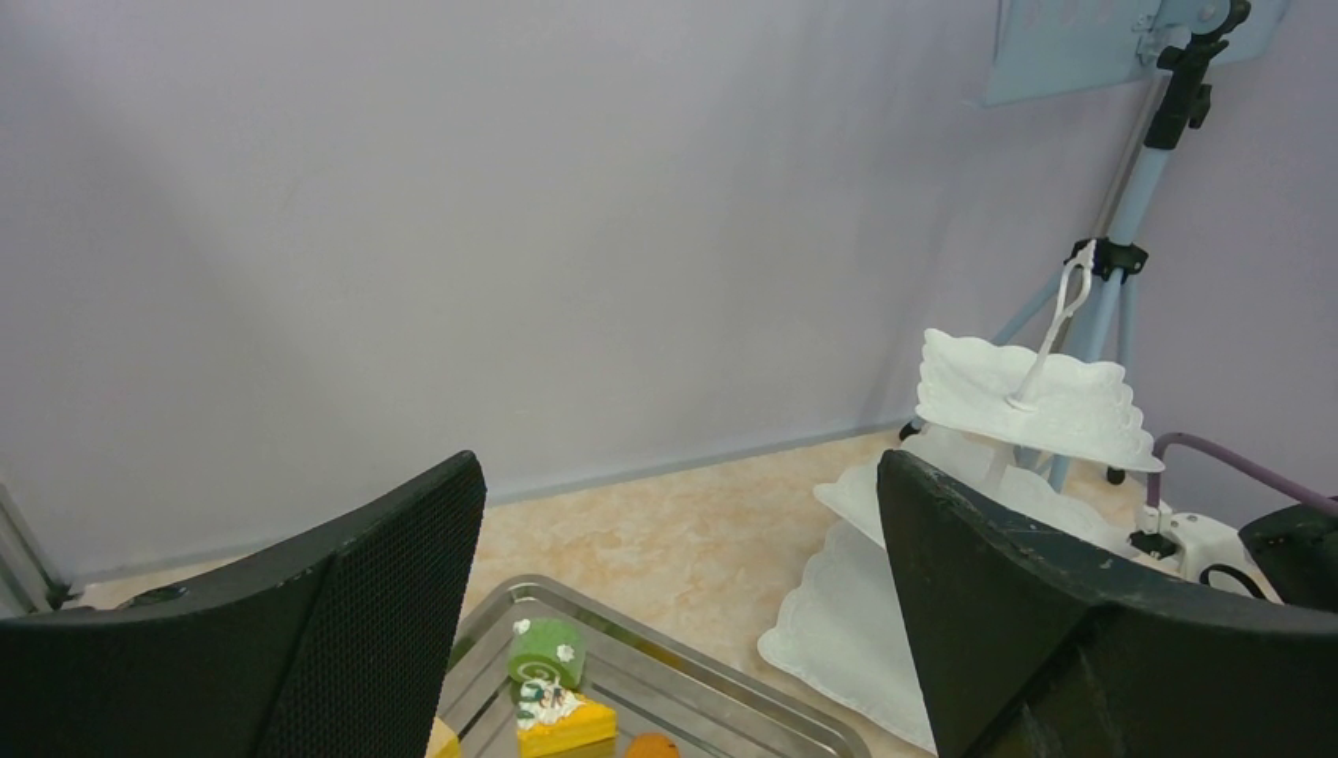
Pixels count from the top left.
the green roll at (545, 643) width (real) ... 57 mm
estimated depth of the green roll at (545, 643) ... 532 mm
